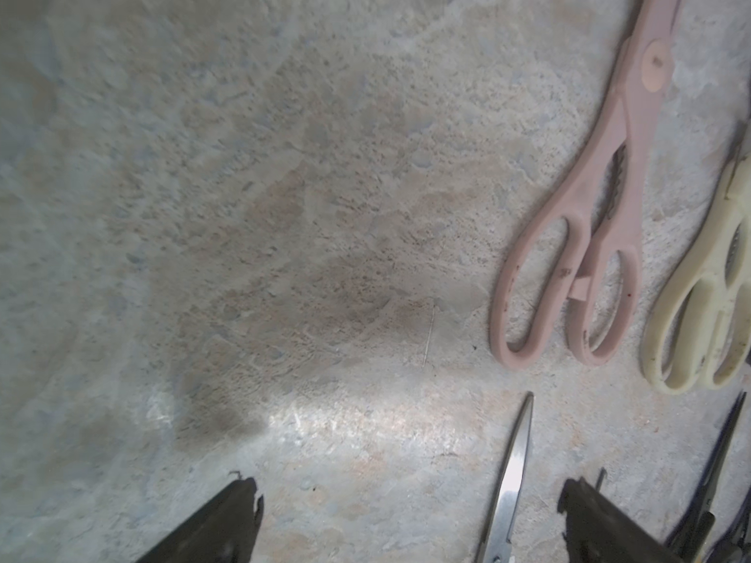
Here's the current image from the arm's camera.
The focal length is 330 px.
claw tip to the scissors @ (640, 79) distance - 16.2cm
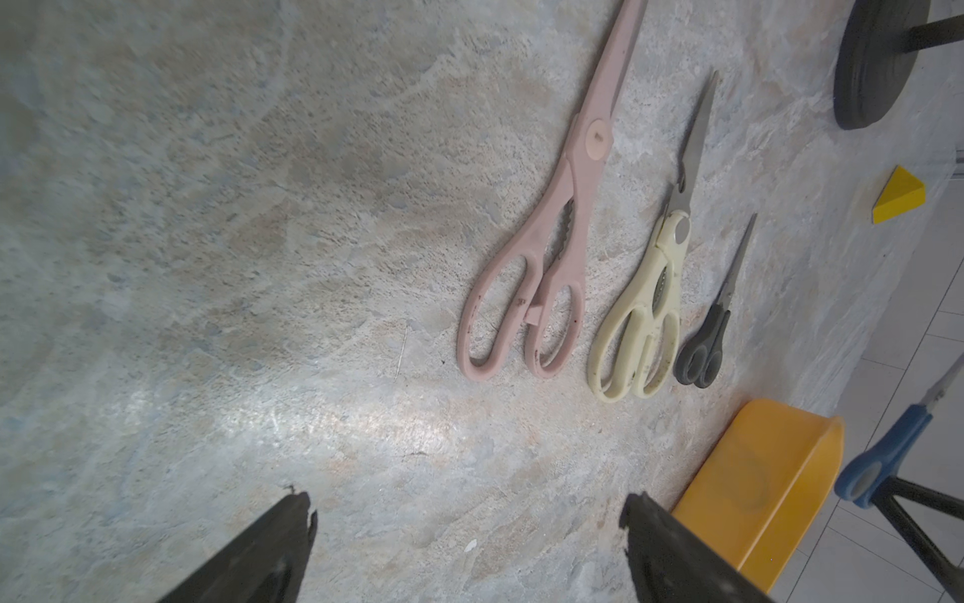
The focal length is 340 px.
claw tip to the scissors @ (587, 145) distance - 15.3cm
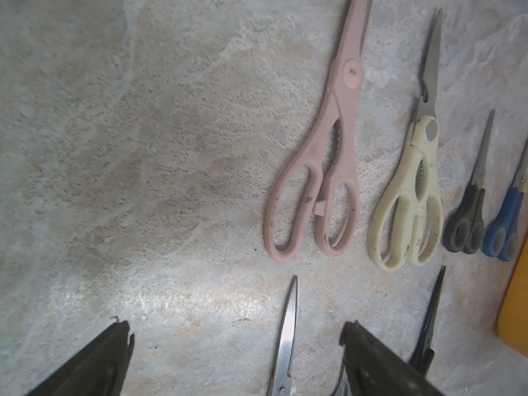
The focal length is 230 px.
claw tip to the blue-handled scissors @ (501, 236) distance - 33.7cm
